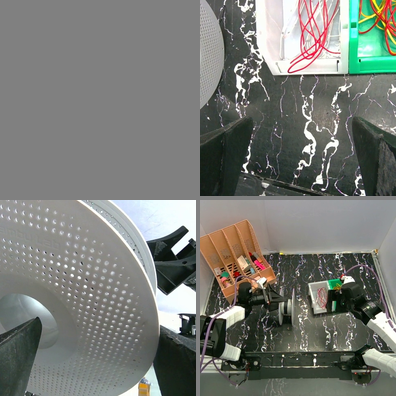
1. The white bin near x=267, y=48 on the left side of the tool?
Yep
2. Going 28 cm along the direction the fingers point: short of the white bin near x=267, y=48 still?
Nope
